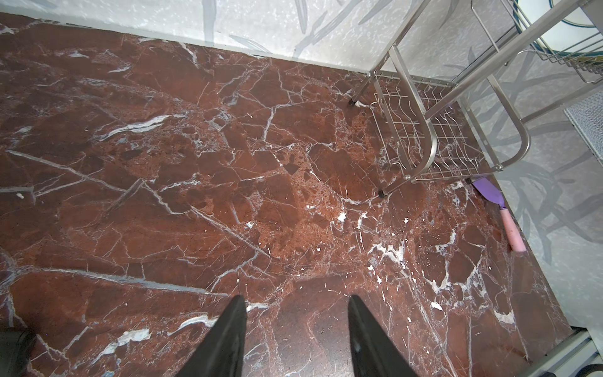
* **the pink handle at (502, 212) to the surface at (130, 122) depth separation:** 0.22 metres
* **camera depth of the surface at (291, 118):** 0.45 metres
* **the surface at (439, 242) depth from viewpoint:** 0.47 metres
* **the surface at (57, 120) vs the surface at (404, 247) farther:** the surface at (404, 247)
